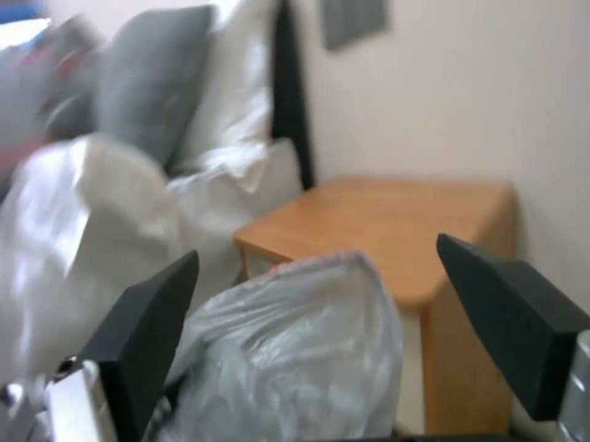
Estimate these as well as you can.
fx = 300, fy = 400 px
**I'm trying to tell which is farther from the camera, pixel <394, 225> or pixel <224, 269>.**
Pixel <224, 269>.

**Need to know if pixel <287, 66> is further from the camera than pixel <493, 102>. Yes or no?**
Yes.

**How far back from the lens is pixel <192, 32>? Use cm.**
Roughly 65.4cm.

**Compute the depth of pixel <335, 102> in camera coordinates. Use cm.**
Roughly 75.0cm.

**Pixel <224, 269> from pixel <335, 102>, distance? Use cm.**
Roughly 40.8cm.

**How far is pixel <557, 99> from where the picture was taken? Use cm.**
Roughly 45.1cm.

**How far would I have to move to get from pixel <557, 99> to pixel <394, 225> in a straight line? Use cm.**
Roughly 28.4cm.

